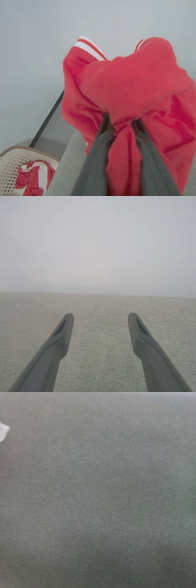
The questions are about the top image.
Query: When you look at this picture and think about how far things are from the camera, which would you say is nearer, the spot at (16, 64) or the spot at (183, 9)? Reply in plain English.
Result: It looks like the spot at (183, 9) is nearer.
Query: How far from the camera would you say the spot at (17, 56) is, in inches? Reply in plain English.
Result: That's 23.0 in.
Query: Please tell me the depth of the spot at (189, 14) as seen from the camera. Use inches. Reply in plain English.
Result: 10.8 in or so.
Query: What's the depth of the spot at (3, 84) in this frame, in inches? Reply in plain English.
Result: I'd say 23.0 in.
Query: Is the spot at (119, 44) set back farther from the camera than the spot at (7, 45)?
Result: No.
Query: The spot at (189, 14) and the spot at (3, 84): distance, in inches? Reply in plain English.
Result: It comes to 26.5 in.
